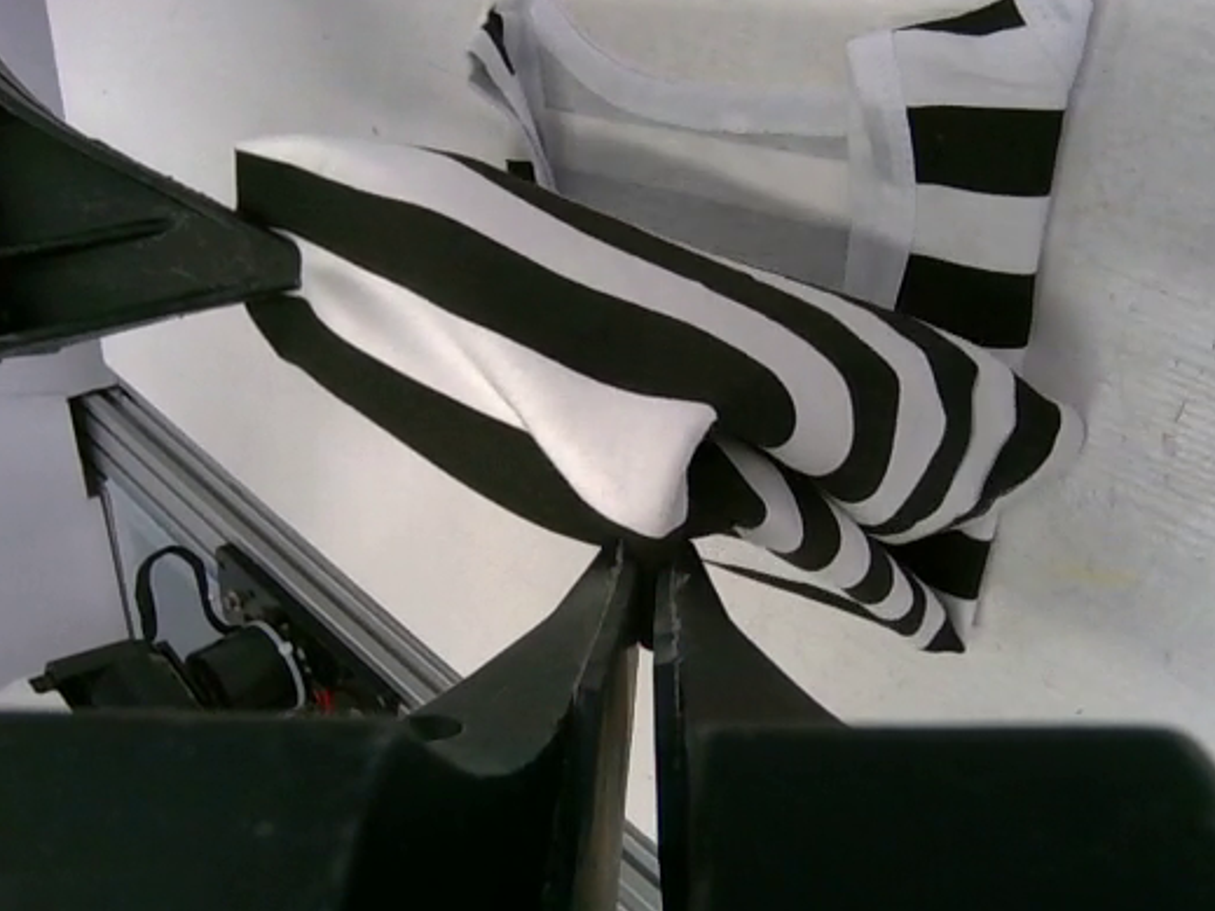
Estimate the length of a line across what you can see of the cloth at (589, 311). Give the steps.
Real size ≈ 22.7 cm
Opposite edges: (251, 311), (1031, 311)
Apparent size = 1031 - 251 = 780 px
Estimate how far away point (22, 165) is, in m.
0.236
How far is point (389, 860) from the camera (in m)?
0.034
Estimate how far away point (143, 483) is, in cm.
71.9
